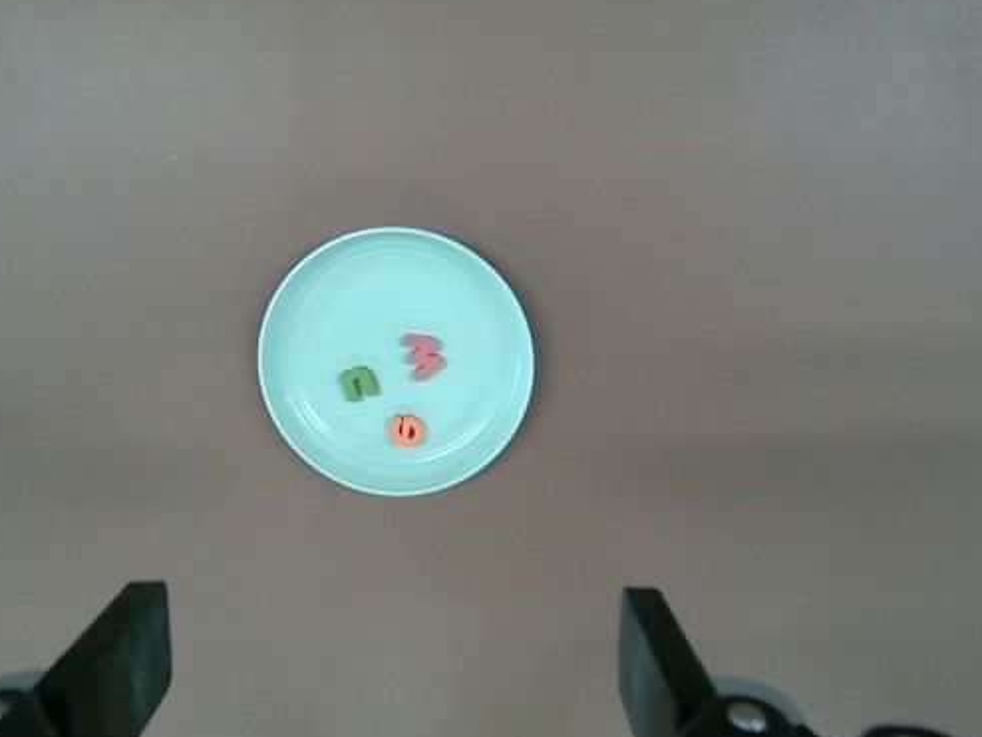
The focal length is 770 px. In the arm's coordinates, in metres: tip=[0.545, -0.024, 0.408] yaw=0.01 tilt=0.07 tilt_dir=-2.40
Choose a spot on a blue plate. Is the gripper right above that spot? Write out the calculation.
Blue plate: pixel (374, 287)
Going straight down, the gripper lands at: (461, 317)
Error right in the image ~ -0.063 m
Error up in the image ~ 0.023 m
Image right, in the arm's axes = (cos(yaw), sin(yaw)) = (cos(0.01), sin(0.01)) = (1.000, 0.010)
Image up, in the arm's axes = (-sin(yaw), cos(yaw)) = (-0.010, 1.000)
Move = error right * image right + error up * image up = -0.063 * (1.000, 0.010) + 0.023 * (-0.010, 1.000) = (-0.063, 0.022) m
Goal = tip + move = (0.545, -0.024) + (-0.063, 0.022) = (0.482, -0.002) m
Length of the move = sqrt((-0.063)**2 + 0.022**2) = 0.067 m
Lined up (within 0.02 m)? 0.067 >= 0.02, so no
